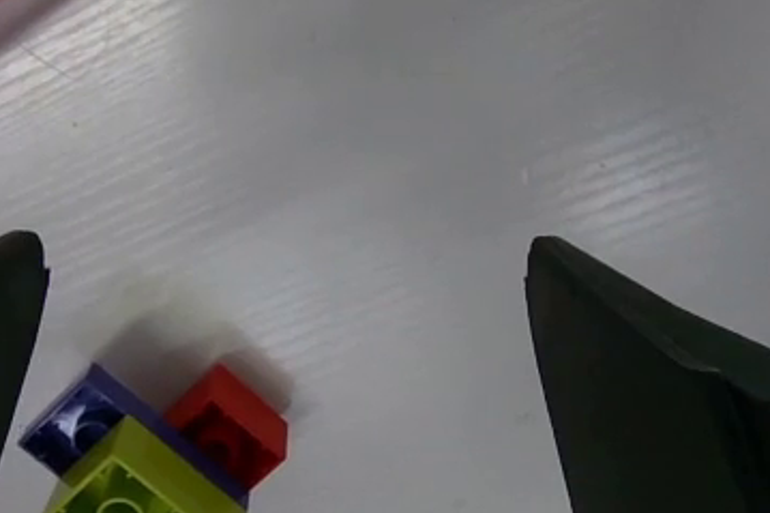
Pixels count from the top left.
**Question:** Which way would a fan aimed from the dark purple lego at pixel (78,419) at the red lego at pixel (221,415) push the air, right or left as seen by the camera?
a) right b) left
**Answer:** a)

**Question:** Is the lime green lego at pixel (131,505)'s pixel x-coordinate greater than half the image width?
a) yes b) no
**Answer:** b)

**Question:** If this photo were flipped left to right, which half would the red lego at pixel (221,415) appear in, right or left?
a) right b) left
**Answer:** a)

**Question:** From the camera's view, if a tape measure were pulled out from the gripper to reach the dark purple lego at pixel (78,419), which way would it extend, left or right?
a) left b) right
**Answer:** a)

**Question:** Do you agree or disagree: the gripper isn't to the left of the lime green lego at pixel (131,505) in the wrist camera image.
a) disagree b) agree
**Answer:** b)

